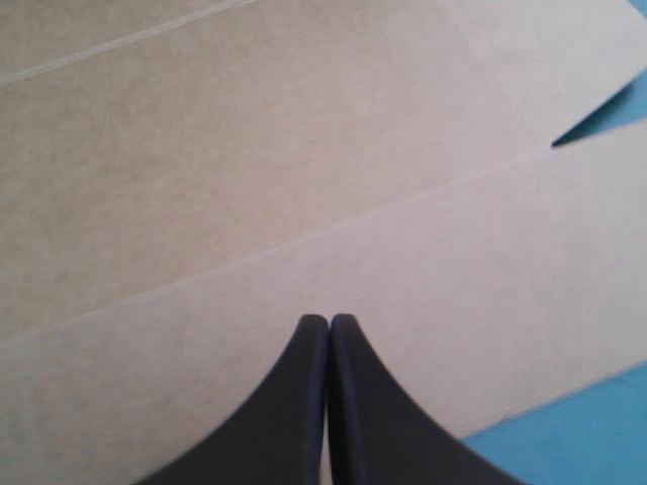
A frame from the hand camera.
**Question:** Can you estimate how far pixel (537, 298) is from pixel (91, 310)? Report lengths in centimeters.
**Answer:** 21 cm

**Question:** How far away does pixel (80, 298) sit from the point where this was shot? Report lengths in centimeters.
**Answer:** 25 cm

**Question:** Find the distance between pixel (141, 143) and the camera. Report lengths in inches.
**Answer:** 11 in

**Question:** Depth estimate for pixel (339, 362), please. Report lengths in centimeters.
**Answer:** 9 cm

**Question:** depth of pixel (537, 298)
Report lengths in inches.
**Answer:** 9 in

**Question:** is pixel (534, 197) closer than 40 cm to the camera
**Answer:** yes

